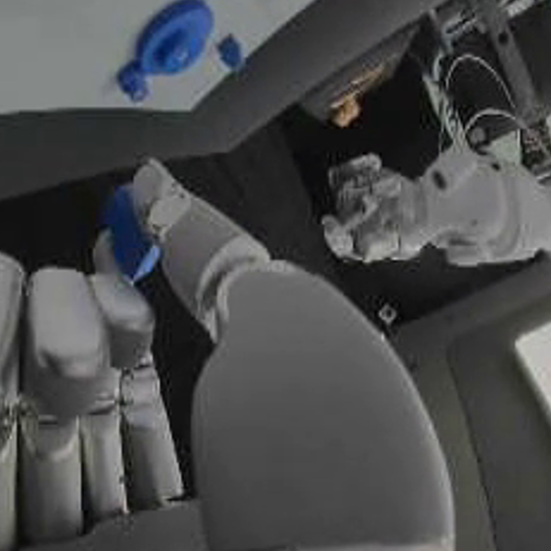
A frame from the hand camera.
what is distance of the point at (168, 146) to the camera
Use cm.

46.9 centimetres

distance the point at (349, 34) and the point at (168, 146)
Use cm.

33.4 centimetres

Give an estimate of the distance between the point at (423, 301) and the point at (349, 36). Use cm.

305.0 centimetres

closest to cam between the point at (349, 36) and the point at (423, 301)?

the point at (349, 36)

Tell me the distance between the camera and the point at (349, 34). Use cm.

49.1 centimetres

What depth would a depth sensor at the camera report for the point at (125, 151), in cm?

36.3 centimetres

